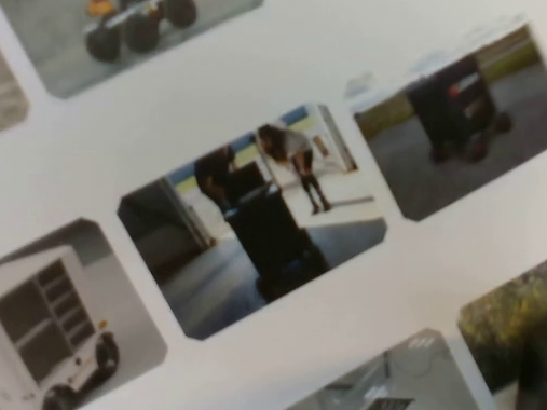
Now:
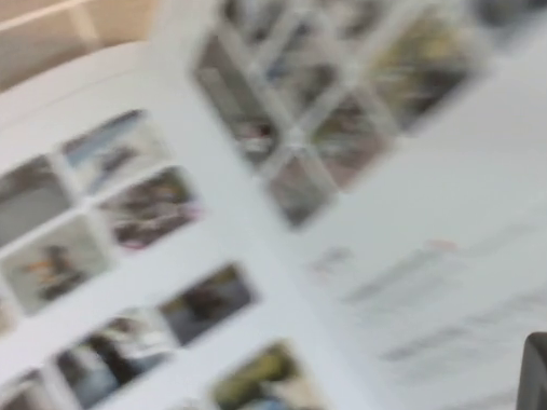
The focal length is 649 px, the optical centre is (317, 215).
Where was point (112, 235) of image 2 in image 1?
out of view
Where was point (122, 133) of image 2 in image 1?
out of view
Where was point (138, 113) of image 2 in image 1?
out of view
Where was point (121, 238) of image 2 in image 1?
out of view
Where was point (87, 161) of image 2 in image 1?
out of view
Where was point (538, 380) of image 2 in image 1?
on the gripper
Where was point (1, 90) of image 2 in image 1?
out of view
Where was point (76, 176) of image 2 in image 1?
out of view
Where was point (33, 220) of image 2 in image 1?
out of view
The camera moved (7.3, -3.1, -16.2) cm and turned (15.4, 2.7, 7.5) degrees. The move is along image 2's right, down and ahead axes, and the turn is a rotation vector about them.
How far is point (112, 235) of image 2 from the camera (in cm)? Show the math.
Match in image 1: out of view, so can't triangulate
Depth ≈ 28.6 cm
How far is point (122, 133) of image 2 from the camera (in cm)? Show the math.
Match in image 1: out of view, so can't triangulate
Depth ≈ 30.1 cm
